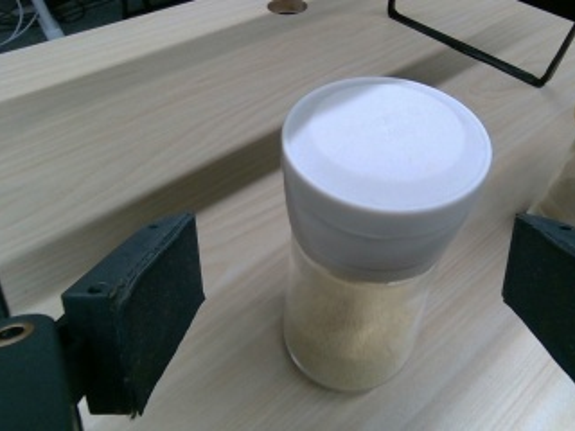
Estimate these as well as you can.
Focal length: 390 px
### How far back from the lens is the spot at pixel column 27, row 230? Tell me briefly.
The spot at pixel column 27, row 230 sits 25.9cm from the camera.

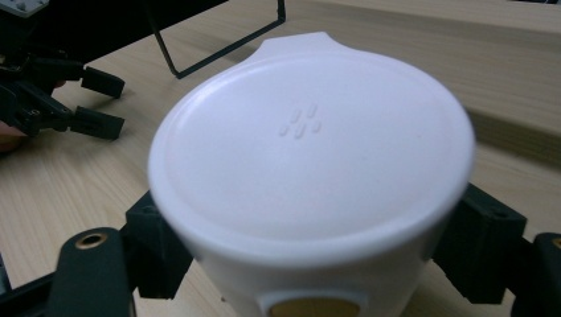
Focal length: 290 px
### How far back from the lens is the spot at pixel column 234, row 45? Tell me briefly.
The spot at pixel column 234, row 45 sits 38.4cm from the camera.

